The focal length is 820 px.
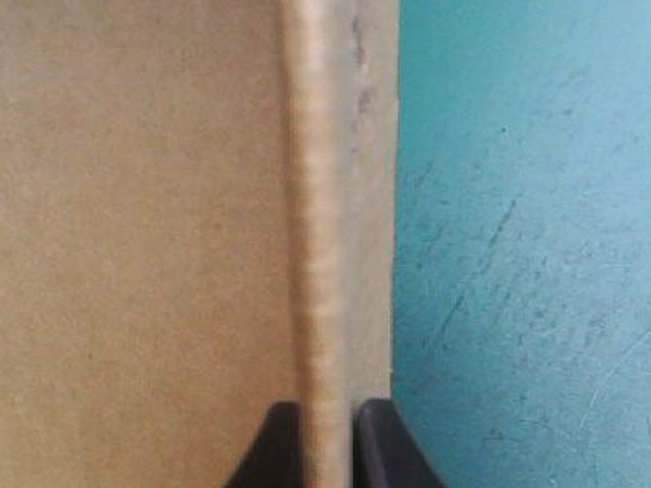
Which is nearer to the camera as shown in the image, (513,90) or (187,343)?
(187,343)

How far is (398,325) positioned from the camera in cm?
40.0

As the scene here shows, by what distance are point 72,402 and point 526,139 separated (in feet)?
0.948

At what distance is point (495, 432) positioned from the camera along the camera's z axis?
37.7 cm

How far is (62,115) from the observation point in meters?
0.170

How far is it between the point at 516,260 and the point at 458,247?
29 mm

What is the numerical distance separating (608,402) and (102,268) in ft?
0.878

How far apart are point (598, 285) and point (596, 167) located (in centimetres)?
5.9

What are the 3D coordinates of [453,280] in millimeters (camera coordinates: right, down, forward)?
(62, 18, 400)

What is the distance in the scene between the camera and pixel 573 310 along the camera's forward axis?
1.260 ft

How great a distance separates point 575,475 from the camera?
0.365 m

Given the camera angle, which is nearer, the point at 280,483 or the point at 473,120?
the point at 280,483

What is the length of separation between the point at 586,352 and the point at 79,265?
26.8 centimetres

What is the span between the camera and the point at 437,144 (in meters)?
0.422

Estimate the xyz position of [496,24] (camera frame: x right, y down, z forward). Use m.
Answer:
(0.090, -0.115, 0.433)

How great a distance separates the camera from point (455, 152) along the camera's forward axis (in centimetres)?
41.8

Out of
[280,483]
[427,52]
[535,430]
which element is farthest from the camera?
[427,52]

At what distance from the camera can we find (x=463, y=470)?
0.376 m

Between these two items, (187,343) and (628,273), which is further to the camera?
(628,273)

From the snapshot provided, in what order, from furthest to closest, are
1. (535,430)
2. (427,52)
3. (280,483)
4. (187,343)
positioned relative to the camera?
(427,52)
(535,430)
(187,343)
(280,483)

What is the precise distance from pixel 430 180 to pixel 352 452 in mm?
325

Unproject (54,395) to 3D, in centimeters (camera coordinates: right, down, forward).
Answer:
(-6.1, 3.4, 18.6)

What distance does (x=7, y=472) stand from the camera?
19.2 cm
